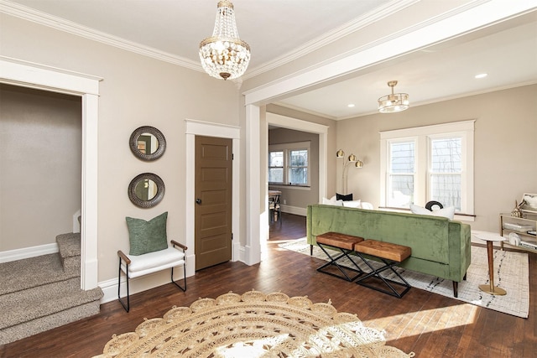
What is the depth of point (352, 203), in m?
4.47
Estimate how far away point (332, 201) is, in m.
4.55
